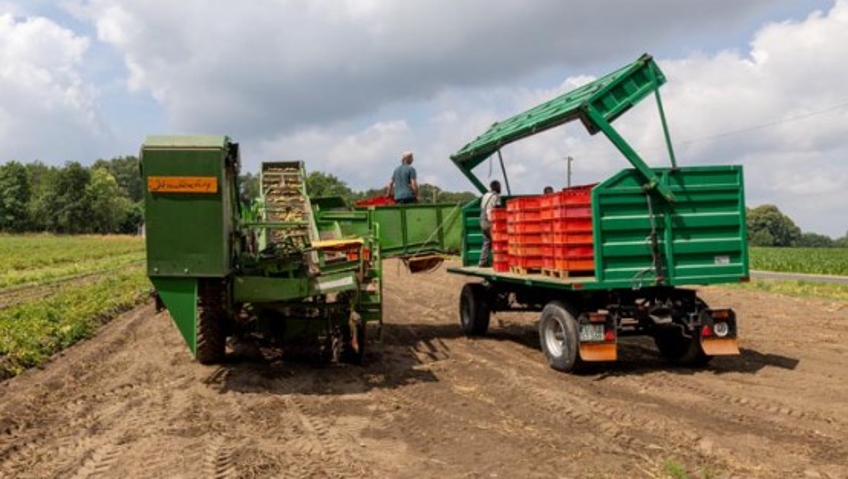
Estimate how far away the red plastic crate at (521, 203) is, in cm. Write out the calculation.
Endpoints: (506, 204), (540, 203)
True span ≈ 43.9 cm
Apparent span = √((540 − 506)² + (204 − 203)²) = 34 px
Focal length ≈ 680 px
Depth = focal length × true span / apparent span = 680 × 43.9 / 34 = 878.0 cm
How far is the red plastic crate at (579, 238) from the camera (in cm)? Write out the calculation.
Endpoints: (565, 238), (593, 238)
True span ≈ 32.9 cm
Apparent span = 593 − 565 = 28 px
Depth = focal length × true span / apparent span = 680 × 32.9 / 28 = 799.0 cm
